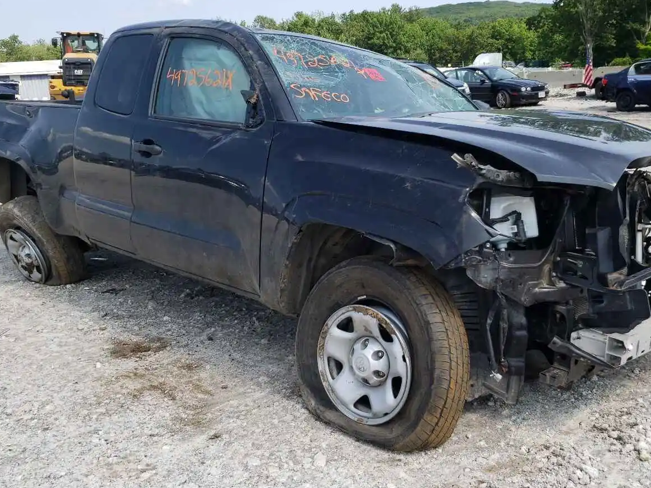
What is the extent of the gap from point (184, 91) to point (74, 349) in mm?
1709

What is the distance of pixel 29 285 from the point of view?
5.59 metres

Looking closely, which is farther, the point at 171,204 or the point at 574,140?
the point at 171,204

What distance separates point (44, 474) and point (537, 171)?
2347 millimetres

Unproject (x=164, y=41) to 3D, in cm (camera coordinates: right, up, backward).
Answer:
(-95, 120, -408)

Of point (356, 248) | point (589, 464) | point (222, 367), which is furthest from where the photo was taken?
point (222, 367)

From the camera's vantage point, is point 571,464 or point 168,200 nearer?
point 571,464

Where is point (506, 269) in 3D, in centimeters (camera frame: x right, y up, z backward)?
(70, -10, -259)

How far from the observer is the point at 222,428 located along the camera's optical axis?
10.6ft

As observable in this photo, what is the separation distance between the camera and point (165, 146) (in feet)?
12.7

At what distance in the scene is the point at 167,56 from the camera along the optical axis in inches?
159

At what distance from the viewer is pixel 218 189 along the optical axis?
3.52 metres

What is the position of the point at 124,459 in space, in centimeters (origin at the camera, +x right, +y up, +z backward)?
(-86, -93, -302)

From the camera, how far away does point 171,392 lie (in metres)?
3.65

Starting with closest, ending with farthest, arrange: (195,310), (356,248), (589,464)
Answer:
(589,464), (356,248), (195,310)

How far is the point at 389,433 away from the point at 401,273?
696 millimetres

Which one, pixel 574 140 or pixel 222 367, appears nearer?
pixel 574 140

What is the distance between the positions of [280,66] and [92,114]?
1.61 meters

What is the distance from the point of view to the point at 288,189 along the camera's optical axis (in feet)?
10.4

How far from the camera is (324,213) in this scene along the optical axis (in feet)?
9.78

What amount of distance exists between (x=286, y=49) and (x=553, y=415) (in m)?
2.33

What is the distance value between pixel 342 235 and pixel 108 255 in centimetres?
367

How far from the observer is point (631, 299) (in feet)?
9.08
